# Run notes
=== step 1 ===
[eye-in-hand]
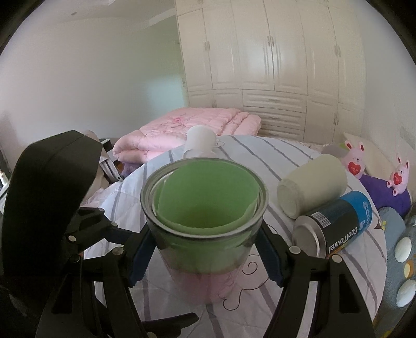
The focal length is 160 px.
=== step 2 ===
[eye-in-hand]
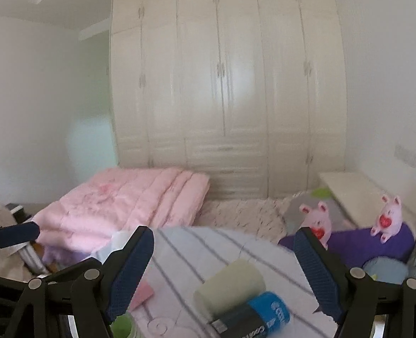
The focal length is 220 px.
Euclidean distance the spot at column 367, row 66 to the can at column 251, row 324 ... 69 inches.
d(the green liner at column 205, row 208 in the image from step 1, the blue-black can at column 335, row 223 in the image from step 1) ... 5 inches.
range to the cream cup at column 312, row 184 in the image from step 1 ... 7 inches.
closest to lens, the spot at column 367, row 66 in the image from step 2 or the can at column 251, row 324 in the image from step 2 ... The can at column 251, row 324 in the image from step 2.
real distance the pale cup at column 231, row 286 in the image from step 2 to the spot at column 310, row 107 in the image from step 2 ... 73 inches.
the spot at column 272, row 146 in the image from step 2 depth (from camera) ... 77 inches.
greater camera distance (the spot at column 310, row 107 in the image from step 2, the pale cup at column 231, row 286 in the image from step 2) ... The spot at column 310, row 107 in the image from step 2.
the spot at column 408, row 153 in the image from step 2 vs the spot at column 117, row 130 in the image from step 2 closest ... The spot at column 408, row 153 in the image from step 2.
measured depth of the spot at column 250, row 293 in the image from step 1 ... 5 inches.
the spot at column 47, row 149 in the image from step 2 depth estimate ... 86 inches.
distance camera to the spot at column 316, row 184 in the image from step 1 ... 7 inches.
